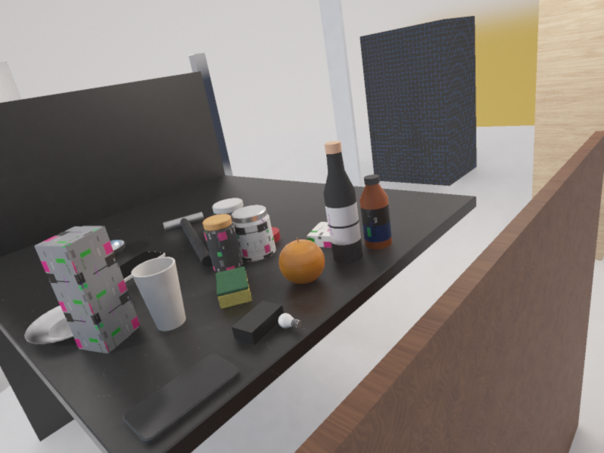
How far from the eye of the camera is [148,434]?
482 mm

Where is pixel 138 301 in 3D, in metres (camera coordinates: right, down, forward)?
(-0.316, 0.145, 0.809)

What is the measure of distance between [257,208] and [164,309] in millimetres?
305

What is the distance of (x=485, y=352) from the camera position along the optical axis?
1.443 ft

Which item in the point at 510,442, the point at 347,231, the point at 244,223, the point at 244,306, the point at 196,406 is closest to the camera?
the point at 196,406

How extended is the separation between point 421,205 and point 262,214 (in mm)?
416

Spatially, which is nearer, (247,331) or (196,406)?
(196,406)

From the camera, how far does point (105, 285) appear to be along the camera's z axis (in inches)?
25.78

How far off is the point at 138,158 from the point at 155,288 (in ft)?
3.07

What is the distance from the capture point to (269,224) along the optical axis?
883 mm

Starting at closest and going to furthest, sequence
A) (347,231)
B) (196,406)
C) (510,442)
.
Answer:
(196,406), (510,442), (347,231)

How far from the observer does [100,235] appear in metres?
0.65

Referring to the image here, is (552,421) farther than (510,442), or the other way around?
(552,421)

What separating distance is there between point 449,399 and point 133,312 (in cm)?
53.1

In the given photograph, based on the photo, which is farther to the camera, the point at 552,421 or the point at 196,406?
the point at 552,421

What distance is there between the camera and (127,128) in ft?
4.67

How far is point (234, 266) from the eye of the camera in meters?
0.85

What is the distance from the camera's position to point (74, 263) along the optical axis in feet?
1.99

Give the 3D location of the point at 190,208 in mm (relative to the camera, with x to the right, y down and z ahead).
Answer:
(-361, -60, 1354)

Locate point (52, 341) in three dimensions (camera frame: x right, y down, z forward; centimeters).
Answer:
(-41.2, 19.0, 69.0)

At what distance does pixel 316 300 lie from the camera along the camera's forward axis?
0.71m

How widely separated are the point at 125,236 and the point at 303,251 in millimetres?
683

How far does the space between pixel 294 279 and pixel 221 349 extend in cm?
18.1
